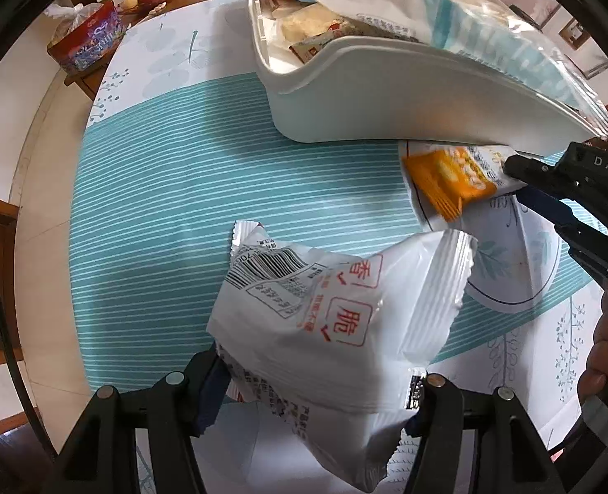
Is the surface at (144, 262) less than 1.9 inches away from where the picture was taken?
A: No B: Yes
A: No

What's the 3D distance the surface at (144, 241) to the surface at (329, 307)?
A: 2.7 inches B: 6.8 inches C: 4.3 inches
C: 4.3 inches

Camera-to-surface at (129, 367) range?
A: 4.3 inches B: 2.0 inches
A: 4.3 inches

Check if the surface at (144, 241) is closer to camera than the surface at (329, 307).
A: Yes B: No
B: No

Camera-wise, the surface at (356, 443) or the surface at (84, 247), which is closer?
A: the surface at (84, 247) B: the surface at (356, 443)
B: the surface at (356, 443)

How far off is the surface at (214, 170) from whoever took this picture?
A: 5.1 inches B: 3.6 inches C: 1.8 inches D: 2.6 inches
A: 5.1 inches

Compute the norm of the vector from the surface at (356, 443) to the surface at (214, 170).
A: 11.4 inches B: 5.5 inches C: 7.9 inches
B: 5.5 inches

